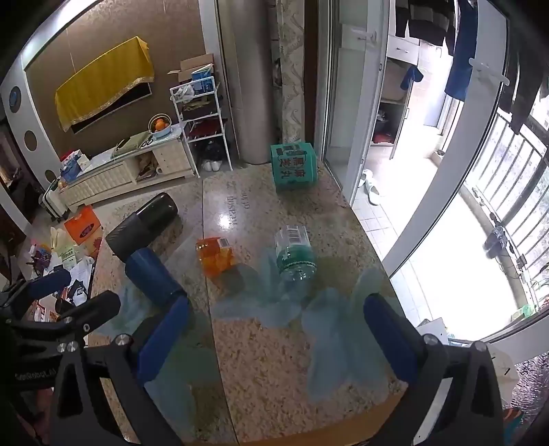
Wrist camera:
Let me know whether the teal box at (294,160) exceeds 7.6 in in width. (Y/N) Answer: N.
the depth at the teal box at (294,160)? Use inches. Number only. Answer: 16.2
